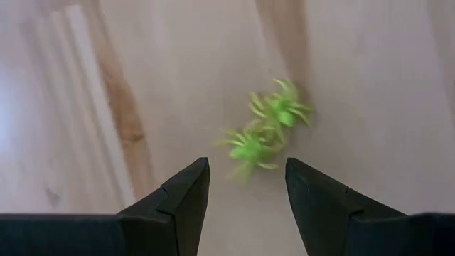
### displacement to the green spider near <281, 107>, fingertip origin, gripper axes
0.019 m right, 0.024 m up, 0.027 m forward

